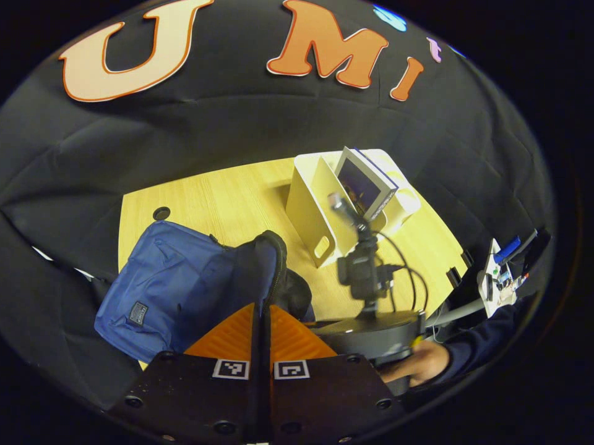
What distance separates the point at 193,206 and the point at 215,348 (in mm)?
546

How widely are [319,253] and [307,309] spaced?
0.16 meters

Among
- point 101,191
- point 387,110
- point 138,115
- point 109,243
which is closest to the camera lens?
point 138,115

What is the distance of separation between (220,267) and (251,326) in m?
0.27

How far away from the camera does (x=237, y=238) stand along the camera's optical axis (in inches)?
19.52

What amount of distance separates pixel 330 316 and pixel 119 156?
723 mm

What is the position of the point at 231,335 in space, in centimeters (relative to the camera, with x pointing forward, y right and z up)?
(8.8, -3.2, -7.1)

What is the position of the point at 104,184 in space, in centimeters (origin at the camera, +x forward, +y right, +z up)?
(37.8, -56.8, 14.4)

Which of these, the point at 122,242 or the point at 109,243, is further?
the point at 109,243

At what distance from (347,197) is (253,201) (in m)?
0.28

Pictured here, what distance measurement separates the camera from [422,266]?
573mm

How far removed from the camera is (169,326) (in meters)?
0.24

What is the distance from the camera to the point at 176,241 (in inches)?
12.83

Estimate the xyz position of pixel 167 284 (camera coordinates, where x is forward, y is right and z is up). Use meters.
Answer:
(0.281, -0.224, -0.128)

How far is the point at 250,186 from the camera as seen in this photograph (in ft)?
2.05

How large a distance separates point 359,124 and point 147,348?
99.0 centimetres

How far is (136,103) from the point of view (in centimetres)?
24.6

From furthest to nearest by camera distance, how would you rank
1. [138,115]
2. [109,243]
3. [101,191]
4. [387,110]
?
[387,110], [109,243], [101,191], [138,115]

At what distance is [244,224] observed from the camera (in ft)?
1.74

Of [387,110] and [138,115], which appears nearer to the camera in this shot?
[138,115]

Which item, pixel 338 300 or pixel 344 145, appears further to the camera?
pixel 344 145

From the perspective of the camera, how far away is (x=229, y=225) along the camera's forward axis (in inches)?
20.37

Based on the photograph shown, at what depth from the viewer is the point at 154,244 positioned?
30.4cm
